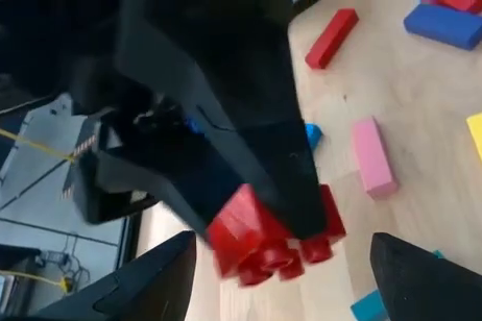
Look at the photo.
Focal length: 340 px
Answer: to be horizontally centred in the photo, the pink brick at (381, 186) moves left.
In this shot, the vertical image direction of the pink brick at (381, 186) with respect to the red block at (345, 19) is down.
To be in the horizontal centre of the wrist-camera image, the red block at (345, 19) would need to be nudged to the left.
